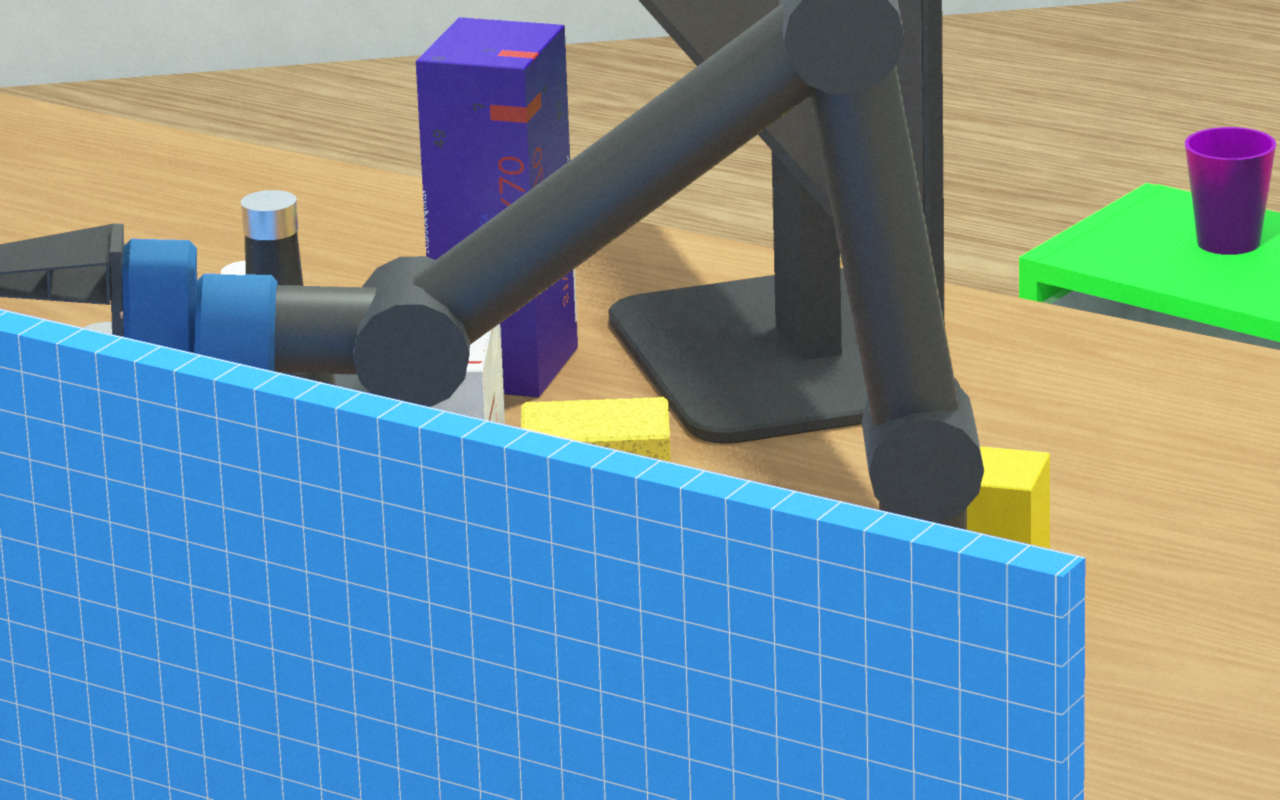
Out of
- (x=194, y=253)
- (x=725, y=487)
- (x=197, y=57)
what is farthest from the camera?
(x=197, y=57)

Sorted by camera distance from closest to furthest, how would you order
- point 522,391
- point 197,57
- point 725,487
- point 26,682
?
point 725,487
point 26,682
point 522,391
point 197,57

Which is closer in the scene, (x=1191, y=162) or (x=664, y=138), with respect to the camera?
(x=664, y=138)

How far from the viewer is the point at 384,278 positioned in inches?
97.81

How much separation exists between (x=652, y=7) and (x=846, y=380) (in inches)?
13.62

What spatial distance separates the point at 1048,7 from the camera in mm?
5816

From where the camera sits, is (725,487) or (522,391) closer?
(725,487)

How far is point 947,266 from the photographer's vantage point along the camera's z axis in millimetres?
5089

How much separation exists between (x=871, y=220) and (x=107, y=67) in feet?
11.002

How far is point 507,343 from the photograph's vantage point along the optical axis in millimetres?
2925

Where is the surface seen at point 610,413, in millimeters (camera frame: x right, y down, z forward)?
(-17, 8, 2841)

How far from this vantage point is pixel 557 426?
282.6 cm

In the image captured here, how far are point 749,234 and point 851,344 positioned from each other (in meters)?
2.225

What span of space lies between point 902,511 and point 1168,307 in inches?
56.32

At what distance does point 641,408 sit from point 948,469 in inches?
15.74

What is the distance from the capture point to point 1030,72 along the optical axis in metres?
5.614

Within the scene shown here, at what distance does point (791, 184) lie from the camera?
2917 mm

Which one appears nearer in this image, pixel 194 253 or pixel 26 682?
pixel 26 682

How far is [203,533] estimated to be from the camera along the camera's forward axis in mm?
2178

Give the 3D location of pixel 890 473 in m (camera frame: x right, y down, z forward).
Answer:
(0.128, 0.038, 2.480)

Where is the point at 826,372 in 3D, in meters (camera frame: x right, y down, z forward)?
(0.113, -0.017, 2.931)

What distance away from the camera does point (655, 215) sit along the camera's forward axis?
5.247 m

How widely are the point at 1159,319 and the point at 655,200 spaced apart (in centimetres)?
165.9
